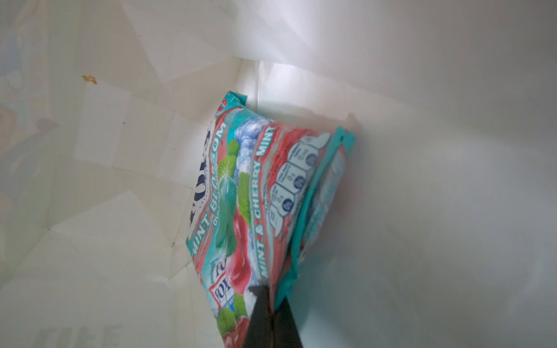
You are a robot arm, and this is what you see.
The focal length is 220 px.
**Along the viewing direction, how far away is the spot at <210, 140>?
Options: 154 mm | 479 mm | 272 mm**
154 mm

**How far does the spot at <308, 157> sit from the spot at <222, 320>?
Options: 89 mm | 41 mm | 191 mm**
89 mm

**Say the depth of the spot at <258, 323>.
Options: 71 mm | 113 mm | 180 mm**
71 mm

